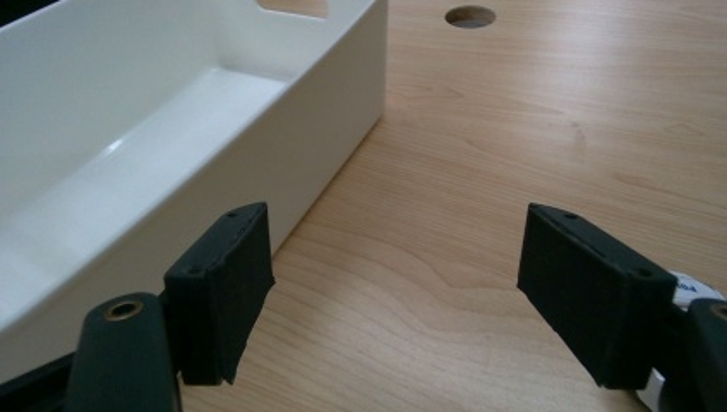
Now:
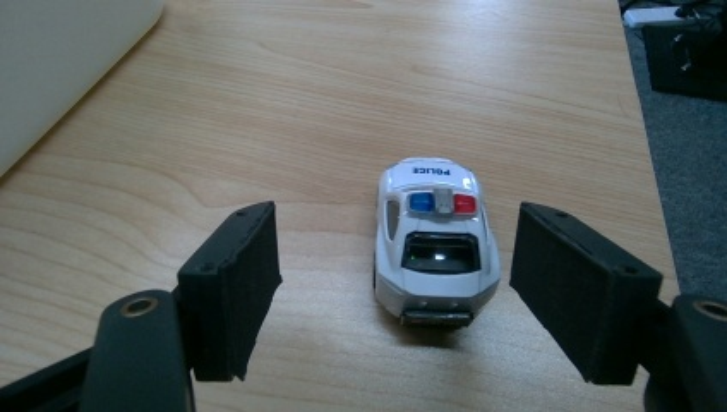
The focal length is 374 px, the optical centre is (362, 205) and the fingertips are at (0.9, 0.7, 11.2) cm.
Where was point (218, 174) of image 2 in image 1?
[456, 258]
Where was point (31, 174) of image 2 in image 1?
[303, 239]
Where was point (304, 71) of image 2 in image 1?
[513, 170]
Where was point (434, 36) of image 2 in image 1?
[632, 147]
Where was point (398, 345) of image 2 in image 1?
out of view
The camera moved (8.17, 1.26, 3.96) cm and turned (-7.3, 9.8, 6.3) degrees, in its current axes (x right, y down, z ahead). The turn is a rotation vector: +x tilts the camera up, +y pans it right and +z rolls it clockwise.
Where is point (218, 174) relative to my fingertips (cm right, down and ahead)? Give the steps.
In image 1: (456, 258)
Lens distortion: small
Without the rotation = (456, 258) rotated by (7.3, -9.8, -6.3) degrees = (392, 202)
Parallax in x = 392 - 218 = 174 px
Pixels from centre = 392 - 362 = 30 px
Depth = (focal length * move right - pixels from centre * move ahead) / parallax = (374 * 8.17 - 30 * 3.96) / 174 = (3055.58 - 118.8) / 174 = 2936.78 / 174 = 16.9 cm
Right of the camera = (x - centre x) * depth / focal length = (218 - 362) * 16.9 / 374 = -6.5 cm
Down from the camera = (y - centre y) * depth / focal length = (174 - 205) * 16.9 / 374 = -1.4 cm
Offset = (right, down, depth) - fingertips = (-6.5, -1.4, 16.9) - (0.9, 0.7, 11.2) = (-7.4, -2.1, 5.7) cm
Would closing now pinch that exact spot? no
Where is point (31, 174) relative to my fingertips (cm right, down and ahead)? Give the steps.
In image 1: (303, 239)
Lens distortion: small
Without the rotation = (303, 239) rotated by (7.3, -9.8, -6.3) degrees = (237, 202)
Parallax in x = 237 - 31 = 206 px
Pixels from centre = 237 - 362 = -125 px
Depth = (focal length * move right - pixels from centre * move ahead) / parallax = (374 * 8.17 - (-125) * 3.96) / 206 = (3055.58 - (-495)) / 206 = 3550.58 / 206 = 17.2 cm
Right of the camera ≈ -15.4 cm
Down from the camera ≈ -1.5 cm
Offset = (right, down, depth) - fingertips = (-15.4, -1.5, 17.2) - (0.9, 0.7, 11.2) = (-16.3, -2.2, 6.0) cm
Would closing now pinch that exact spot? no
